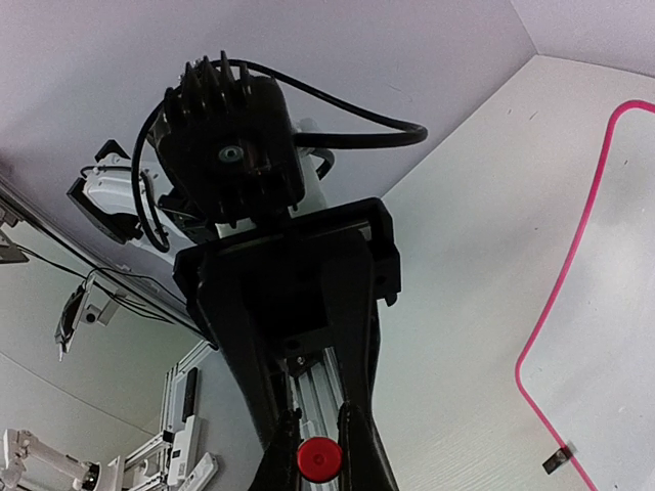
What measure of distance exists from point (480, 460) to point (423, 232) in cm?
38.5

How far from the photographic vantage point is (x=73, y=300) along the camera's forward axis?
0.635 meters

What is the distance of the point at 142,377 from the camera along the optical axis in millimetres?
1349

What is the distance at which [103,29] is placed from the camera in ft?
1.568

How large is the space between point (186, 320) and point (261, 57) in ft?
2.003

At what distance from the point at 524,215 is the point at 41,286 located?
1479mm

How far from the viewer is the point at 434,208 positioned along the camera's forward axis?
2.008ft

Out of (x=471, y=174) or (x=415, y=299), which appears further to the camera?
(x=471, y=174)

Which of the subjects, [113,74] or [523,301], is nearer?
[523,301]

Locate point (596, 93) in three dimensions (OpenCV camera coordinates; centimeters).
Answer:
(48.8, -26.7, 45.1)

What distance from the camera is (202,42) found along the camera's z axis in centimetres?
54.0

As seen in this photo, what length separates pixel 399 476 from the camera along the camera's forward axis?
0.354m

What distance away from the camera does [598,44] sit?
1.506 feet

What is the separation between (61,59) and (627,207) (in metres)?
0.836

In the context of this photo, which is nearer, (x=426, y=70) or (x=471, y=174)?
(x=471, y=174)

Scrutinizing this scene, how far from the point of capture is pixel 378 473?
0.207 feet

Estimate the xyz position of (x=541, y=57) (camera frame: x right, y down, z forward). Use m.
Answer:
(0.504, -0.425, 0.616)

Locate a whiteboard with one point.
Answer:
[624, 338]
